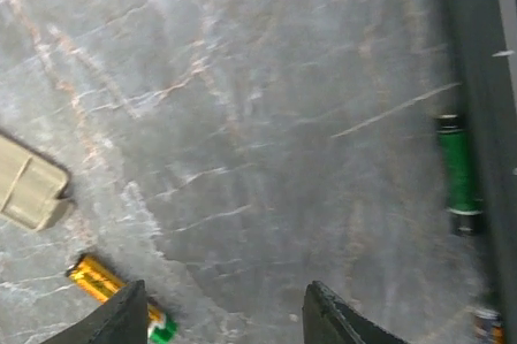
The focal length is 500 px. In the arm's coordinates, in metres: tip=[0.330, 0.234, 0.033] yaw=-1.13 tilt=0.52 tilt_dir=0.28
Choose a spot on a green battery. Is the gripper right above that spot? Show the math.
Green battery: pixel (464, 203)
Spot straight below the gripper: (219, 254)
Error right in the picture ~ 0.079 m
Error up in the picture ~ 0.020 m
Picture right, in the arm's axes = (cos(yaw), sin(yaw)) = (cos(-1.13), sin(-1.13)) = (0.427, -0.904)
Picture up, in the arm's axes = (-sin(yaw), cos(yaw)) = (0.904, 0.427)
Move = error right * picture right + error up * picture up = 0.079 * (0.427, -0.904) + 0.020 * (0.904, 0.427) = (0.052, -0.063) m
New position = tip + move = (0.330, 0.234) + (0.052, -0.063) = (0.382, 0.171) m
Distance to move = sqrt(0.052**2 + (-0.063)**2) = 0.082 m
Lined up (within 0.02 m)? 0.082 >= 0.02, so no
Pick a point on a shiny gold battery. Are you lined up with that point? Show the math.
Shiny gold battery: pixel (88, 274)
Spot straight below the gripper: (219, 254)
Error right in the picture ~ -0.044 m
Error up in the picture ~ -0.002 m
Picture right, in the arm's axes = (cos(yaw), sin(yaw)) = (cos(-1.13), sin(-1.13)) = (0.427, -0.904)
Picture up, in the arm's axes = (-sin(yaw), cos(yaw)) = (0.904, 0.427)
Move = error right * picture right + error up * picture up = -0.044 * (0.427, -0.904) + (-0.002) * (0.904, 0.427) = (-0.021, 0.039) m
New position = tip + move = (0.330, 0.234) + (-0.021, 0.039) = (0.309, 0.273) m
Distance to move = sqrt((-0.021)**2 + 0.039**2) = 0.044 m
Lined up (within 0.02 m)? 0.044 >= 0.02, so no
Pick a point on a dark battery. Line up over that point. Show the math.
Dark battery: pixel (488, 323)
Spot straight below the gripper: (219, 254)
Error right in the picture ~ 0.099 m
Error up in the picture ~ -0.028 m
Picture right, in the arm's axes = (cos(yaw), sin(yaw)) = (cos(-1.13), sin(-1.13)) = (0.427, -0.904)
Picture up, in the arm's axes = (-sin(yaw), cos(yaw)) = (0.904, 0.427)
Move = error right * picture right + error up * picture up = 0.099 * (0.427, -0.904) + (-0.028) * (0.904, 0.427) = (0.017, -0.101) m
New position = tip + move = (0.330, 0.234) + (0.017, -0.101) = (0.347, 0.133) m
Distance to move = sqrt(0.017**2 + (-0.101)**2) = 0.102 m
Already lined up (within 0.02 m)? 0.102 >= 0.02, so no
